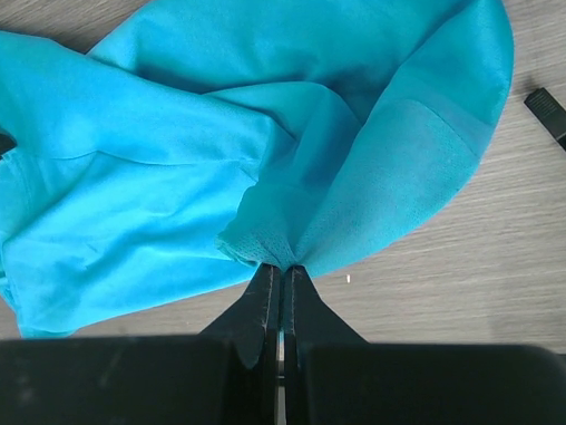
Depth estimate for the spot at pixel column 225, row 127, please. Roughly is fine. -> 0.31 m
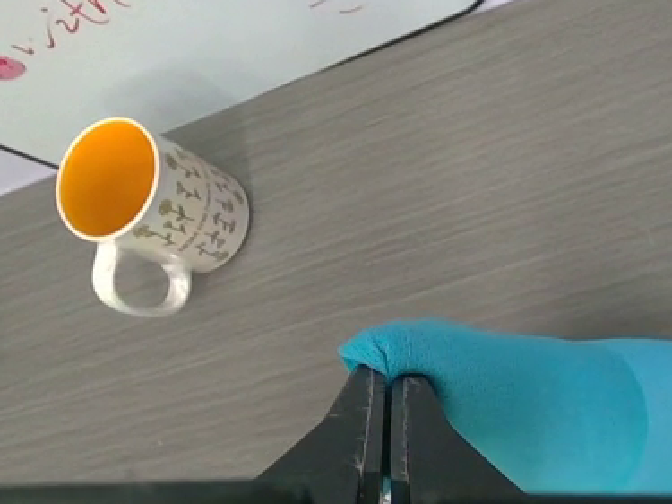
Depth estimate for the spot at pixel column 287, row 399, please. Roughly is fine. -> 0.53 m
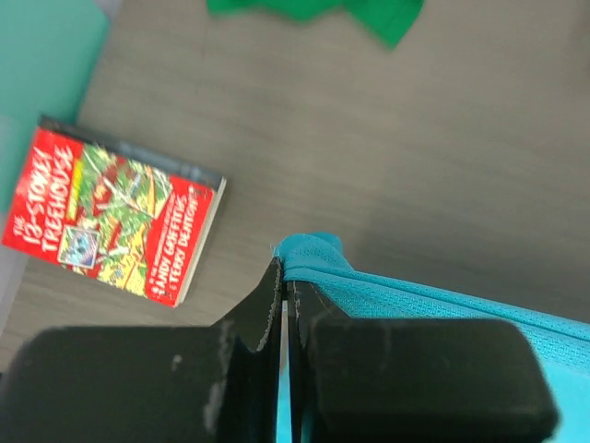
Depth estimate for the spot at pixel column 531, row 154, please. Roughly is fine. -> 0.41 m
